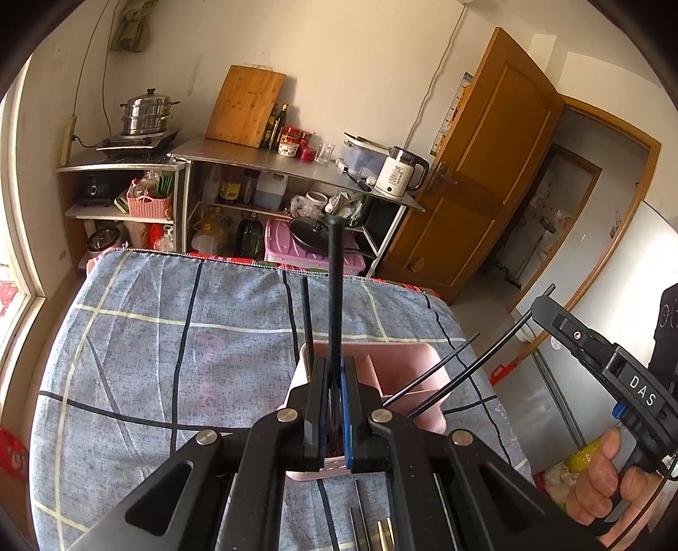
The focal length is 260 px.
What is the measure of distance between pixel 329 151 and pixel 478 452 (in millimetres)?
1482

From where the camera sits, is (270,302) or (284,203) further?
(284,203)

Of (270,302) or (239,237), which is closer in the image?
(270,302)

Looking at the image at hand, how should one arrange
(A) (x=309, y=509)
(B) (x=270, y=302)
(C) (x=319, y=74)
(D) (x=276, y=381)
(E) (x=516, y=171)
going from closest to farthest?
(A) (x=309, y=509) → (D) (x=276, y=381) → (B) (x=270, y=302) → (C) (x=319, y=74) → (E) (x=516, y=171)

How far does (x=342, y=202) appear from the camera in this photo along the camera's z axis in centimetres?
145.0

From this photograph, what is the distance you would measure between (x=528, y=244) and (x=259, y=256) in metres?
3.558

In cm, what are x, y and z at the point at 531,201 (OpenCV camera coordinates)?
(249.4, -122.3, 247.0)

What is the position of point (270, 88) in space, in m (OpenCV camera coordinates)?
(-0.328, -1.054, 0.974)

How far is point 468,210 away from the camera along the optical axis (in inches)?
54.58

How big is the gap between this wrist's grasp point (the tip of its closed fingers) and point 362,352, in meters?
0.117

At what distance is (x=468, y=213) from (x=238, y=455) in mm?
1681

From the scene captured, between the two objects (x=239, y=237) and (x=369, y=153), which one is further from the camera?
(x=239, y=237)

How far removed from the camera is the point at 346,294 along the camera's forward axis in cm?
50.2

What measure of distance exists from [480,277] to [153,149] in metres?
3.322

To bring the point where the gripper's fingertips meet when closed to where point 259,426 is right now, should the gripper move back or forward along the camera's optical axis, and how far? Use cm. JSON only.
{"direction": "back", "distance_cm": 5.8}

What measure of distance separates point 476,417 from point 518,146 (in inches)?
62.59

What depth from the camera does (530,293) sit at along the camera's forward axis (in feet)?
7.382

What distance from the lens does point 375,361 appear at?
25.7 centimetres

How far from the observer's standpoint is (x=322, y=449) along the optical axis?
71mm

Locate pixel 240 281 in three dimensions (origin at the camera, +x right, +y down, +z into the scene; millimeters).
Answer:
(-166, -26, 433)

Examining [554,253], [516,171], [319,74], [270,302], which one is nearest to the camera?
[270,302]

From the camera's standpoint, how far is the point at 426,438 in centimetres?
7.0

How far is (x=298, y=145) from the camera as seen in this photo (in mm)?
1186

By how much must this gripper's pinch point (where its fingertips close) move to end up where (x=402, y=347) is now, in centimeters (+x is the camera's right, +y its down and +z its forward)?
(6.9, 1.7, 12.7)

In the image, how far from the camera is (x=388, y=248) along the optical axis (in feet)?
4.977

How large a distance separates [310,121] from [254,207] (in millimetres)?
582

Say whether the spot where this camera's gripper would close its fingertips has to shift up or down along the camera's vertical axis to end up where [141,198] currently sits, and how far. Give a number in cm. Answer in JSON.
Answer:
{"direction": "up", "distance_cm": 45.9}
